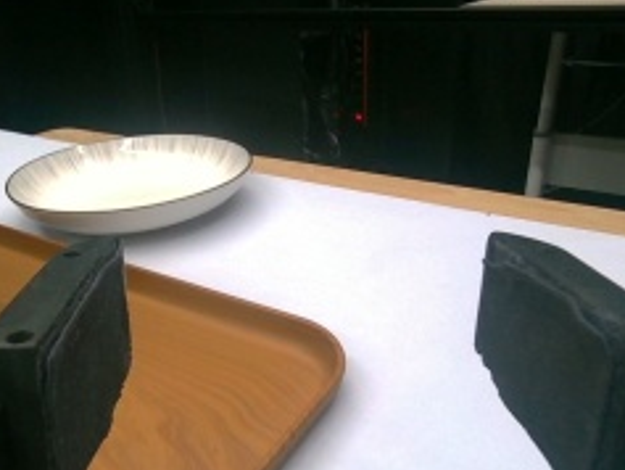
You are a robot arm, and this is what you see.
pixel of the tray = (x=225, y=368)
plate position in the image = (x=133, y=180)
sensor-to-surface at (x=607, y=101) distance = 5.4 ft
3D dist the surface at (x=547, y=54) to the surface at (x=254, y=117) = 2.7 ft
